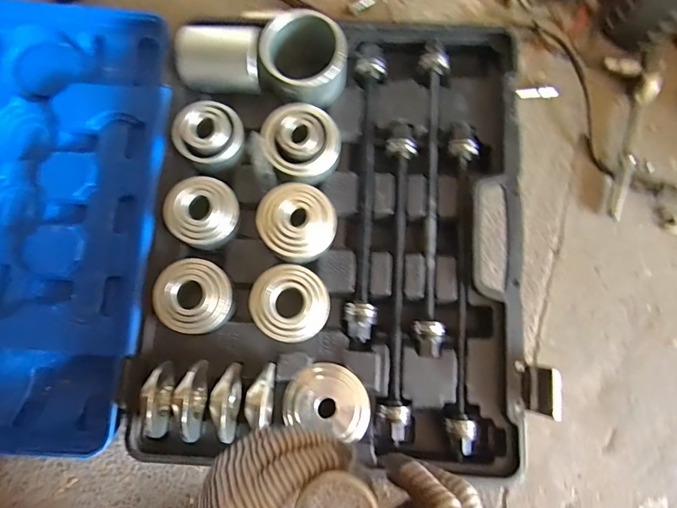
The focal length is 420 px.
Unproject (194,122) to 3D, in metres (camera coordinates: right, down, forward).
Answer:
(-0.154, -0.140, 0.445)

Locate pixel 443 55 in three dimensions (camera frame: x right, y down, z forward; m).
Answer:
(0.122, -0.231, 0.499)

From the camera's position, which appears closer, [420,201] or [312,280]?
[312,280]

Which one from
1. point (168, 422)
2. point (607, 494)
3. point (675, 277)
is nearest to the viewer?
point (168, 422)

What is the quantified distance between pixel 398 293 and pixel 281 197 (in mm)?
161

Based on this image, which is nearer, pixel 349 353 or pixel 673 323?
pixel 349 353

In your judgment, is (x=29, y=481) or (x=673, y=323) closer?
(x=29, y=481)

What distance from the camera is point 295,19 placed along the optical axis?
45.1 centimetres

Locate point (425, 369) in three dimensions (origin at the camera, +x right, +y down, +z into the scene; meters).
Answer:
(0.091, 0.121, 0.448)

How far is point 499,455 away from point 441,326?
0.454 feet

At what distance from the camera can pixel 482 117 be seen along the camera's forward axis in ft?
1.60

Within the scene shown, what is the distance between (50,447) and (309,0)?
0.61m

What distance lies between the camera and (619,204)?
0.52 m

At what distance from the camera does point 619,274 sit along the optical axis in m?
0.52

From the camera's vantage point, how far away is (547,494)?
1.522 feet

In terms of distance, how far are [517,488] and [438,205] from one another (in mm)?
317

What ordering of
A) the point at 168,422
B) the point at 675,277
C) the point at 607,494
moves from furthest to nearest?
the point at 675,277 → the point at 607,494 → the point at 168,422

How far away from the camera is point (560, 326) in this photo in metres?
0.50

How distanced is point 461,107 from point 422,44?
8.9 centimetres

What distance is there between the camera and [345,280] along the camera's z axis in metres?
0.47

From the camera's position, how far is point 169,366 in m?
0.43

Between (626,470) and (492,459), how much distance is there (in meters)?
0.16

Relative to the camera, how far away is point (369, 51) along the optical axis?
50.5 cm
